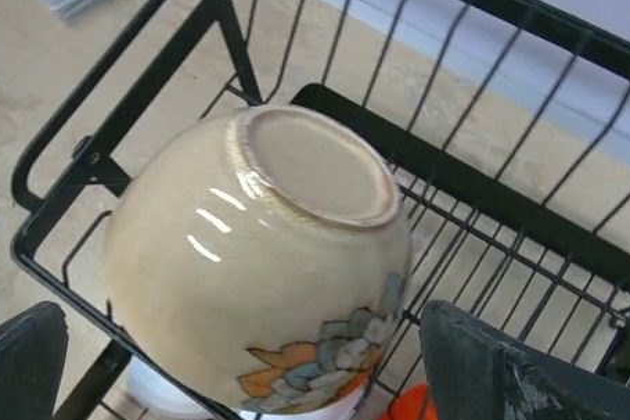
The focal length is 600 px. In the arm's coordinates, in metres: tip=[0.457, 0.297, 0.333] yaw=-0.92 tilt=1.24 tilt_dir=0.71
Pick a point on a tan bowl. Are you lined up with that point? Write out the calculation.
Tan bowl: at (261, 255)
Going straight down, the gripper lands at: (258, 334)
Offset right in the picture ≈ 0.003 m
Offset up in the picture ≈ 0.020 m
Picture right, in the arm's axes = (cos(yaw), sin(yaw)) = (cos(-0.92), sin(-0.92)) = (0.606, -0.796)
Picture up, in the arm's axes = (-sin(yaw), cos(yaw)) = (0.796, 0.606)
Move = offset right × picture right + offset up × picture up = 0.003 × (0.606, -0.796) + 0.020 × (0.796, 0.606) = (0.018, 0.010) m
New position = tip + move = (0.457, 0.297) + (0.018, 0.010) = (0.475, 0.307) m
Length of the move = √(0.018² + 0.010²) = 0.021 m
Lined up (within 0.02 m)? 0.021 ≥ 0.02, so no
